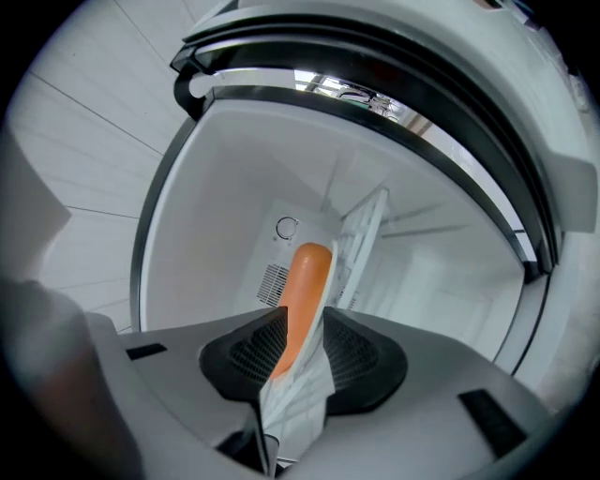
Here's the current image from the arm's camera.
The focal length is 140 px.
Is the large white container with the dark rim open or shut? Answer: The large white container is open.
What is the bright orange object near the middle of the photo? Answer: It is a long, rounded orange item that looks like a sausage or a carrot.
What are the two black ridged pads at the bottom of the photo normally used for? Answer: Gripping objects
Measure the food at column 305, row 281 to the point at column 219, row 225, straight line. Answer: 4.5 in
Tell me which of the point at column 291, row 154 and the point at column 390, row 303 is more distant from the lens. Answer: the point at column 390, row 303
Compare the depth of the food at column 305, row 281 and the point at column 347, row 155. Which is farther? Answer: the food at column 305, row 281
